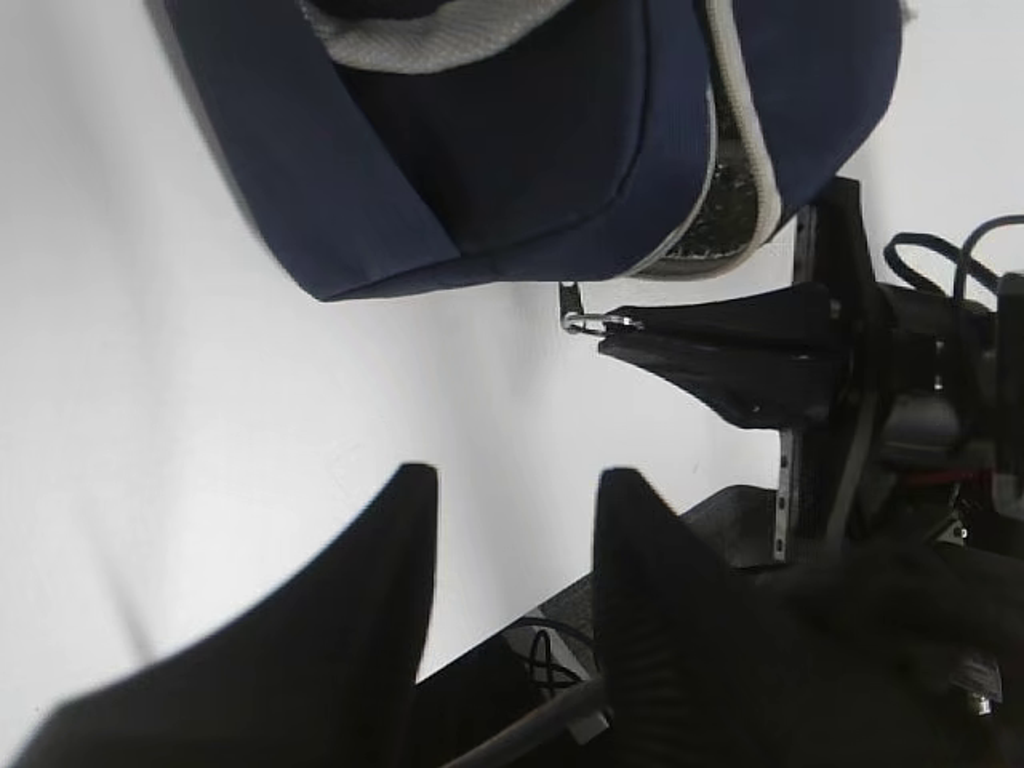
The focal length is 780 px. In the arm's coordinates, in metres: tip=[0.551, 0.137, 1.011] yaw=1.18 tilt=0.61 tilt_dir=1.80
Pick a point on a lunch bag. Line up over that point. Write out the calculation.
Lunch bag: at (528, 144)
Going straight down, the gripper lands at: (235, 413)
Error right in the image ≈ 0.038 m
Error up in the image ≈ 0.082 m
Image right, in the arm's axes = (cos(yaw), sin(yaw)) = (cos(1.18), sin(1.18)) = (0.381, 0.925)
Image up, in the arm's axes = (-sin(yaw), cos(yaw)) = (-0.925, 0.381)
Move = error right * image right + error up * image up = 0.038 * (0.381, 0.925) + 0.082 * (-0.925, 0.381) = (-0.061, 0.066) m
Goal = tip + move = (0.551, 0.137) + (-0.061, 0.066) = (0.490, 0.203) m
Length of the move = sqrt((-0.061)^2 + 0.066^2) = 0.090 m
Lined up before the move (within 0.02 m)? 0.090 >= 0.02, so no
